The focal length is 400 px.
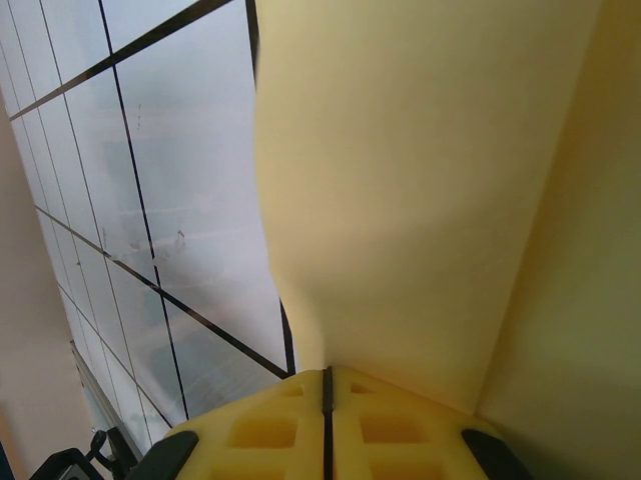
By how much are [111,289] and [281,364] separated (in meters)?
0.201

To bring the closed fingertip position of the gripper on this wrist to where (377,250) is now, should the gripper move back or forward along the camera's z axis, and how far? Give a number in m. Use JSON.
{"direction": "back", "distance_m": 0.019}

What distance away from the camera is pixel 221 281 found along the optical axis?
0.131 m

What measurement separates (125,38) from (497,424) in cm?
16.2

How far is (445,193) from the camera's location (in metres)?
0.061

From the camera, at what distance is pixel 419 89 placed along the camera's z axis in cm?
6.0

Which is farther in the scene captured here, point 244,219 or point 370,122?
point 244,219

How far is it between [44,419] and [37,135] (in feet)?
1.509

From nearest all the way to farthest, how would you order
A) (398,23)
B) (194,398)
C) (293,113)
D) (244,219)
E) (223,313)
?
(398,23) → (293,113) → (244,219) → (223,313) → (194,398)

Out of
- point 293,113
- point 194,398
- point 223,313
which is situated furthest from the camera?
point 194,398

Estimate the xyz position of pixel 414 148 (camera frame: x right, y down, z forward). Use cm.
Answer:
(1.5, -1.5, 6.3)

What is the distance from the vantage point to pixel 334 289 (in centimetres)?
8.6

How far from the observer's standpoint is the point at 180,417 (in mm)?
218

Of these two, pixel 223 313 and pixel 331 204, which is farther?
pixel 223 313

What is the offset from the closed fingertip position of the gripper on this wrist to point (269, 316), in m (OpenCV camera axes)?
(-0.016, -0.014, 0.020)

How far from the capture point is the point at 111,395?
40.0 centimetres

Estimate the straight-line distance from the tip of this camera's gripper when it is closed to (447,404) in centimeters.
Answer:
3.1

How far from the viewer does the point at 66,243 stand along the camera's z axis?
14.56 inches

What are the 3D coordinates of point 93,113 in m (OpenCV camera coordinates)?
(-0.112, -0.065, 0.194)

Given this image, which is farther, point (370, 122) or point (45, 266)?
point (45, 266)

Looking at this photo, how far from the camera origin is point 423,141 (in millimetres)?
61

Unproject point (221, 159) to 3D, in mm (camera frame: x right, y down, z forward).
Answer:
(-28, -24, 111)

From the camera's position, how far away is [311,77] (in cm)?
7.7

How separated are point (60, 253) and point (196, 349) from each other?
1.112ft

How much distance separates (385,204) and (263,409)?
1.68 inches

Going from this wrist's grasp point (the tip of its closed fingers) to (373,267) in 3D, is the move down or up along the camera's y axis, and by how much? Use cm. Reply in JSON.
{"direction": "up", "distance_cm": 3.0}

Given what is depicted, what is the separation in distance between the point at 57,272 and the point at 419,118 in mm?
551
